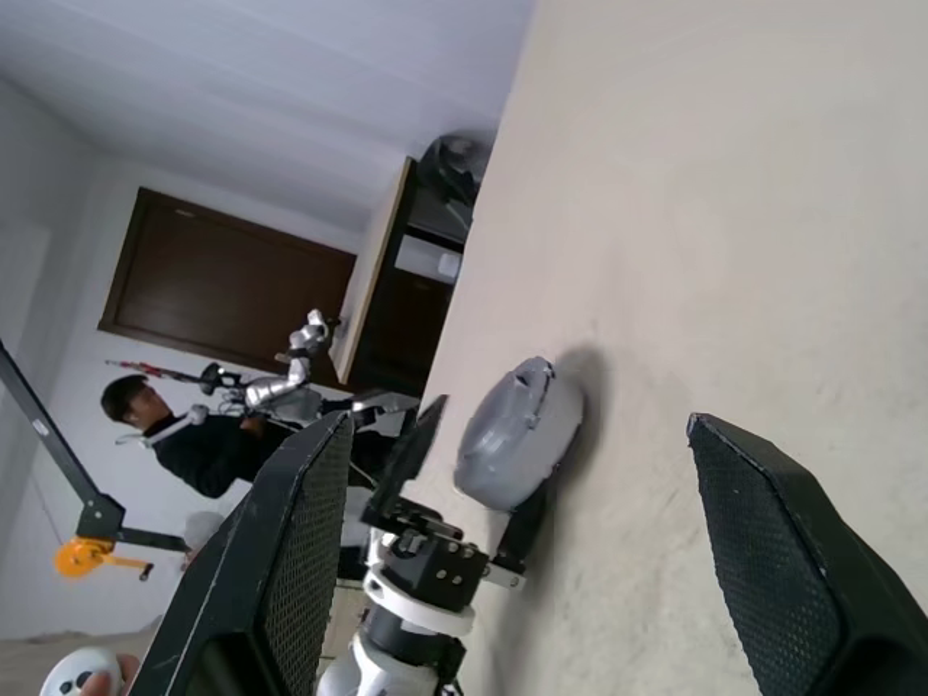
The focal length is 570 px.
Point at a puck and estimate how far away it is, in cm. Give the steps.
Location: (514, 428)
Opposite edges: (475, 499), (557, 376)
Apparent size = √((557 − 475)² + (499 − 376)²) = 148 px
Real size ≈ 8.7 cm
Depth = focal length × real size ÷ apparent size = 570 × 8.7 ÷ 148 = 33.5 cm
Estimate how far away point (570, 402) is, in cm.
32.1
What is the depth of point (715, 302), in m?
0.246
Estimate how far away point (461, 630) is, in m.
0.301
